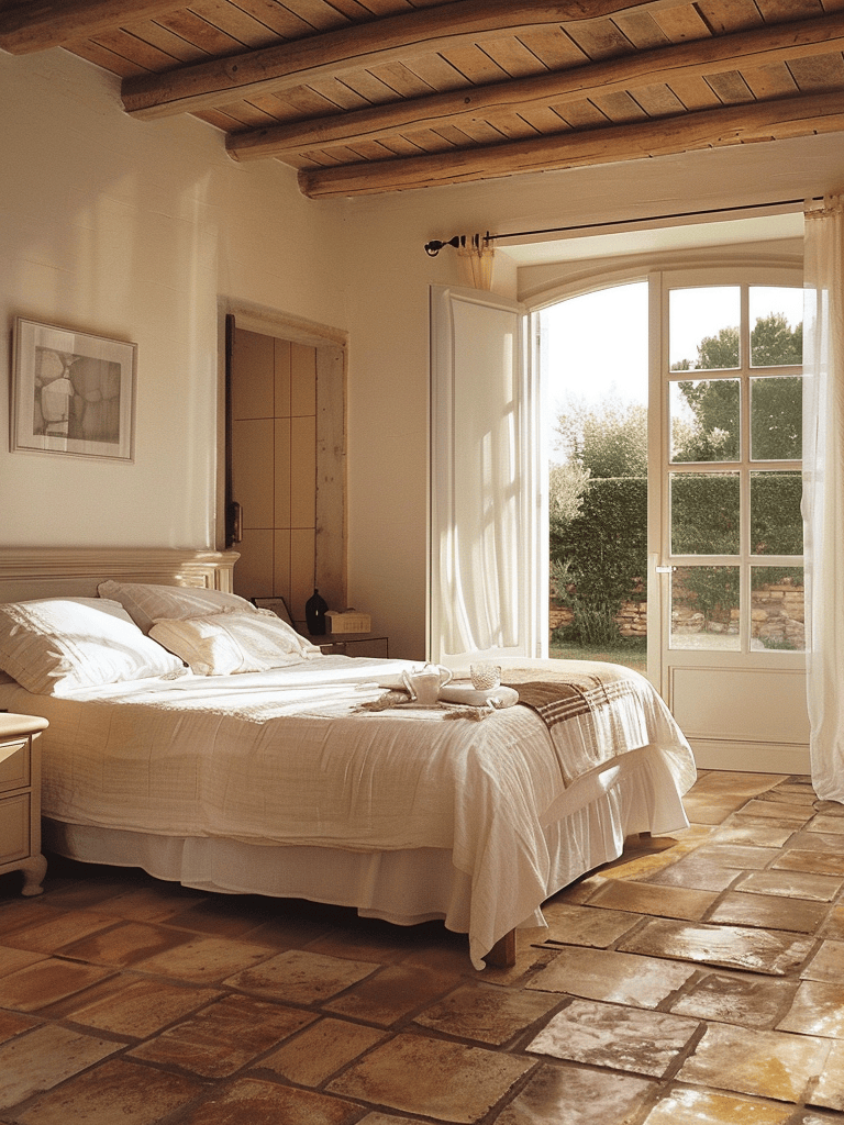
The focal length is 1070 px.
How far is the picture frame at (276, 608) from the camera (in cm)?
557.8
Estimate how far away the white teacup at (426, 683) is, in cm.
320.7
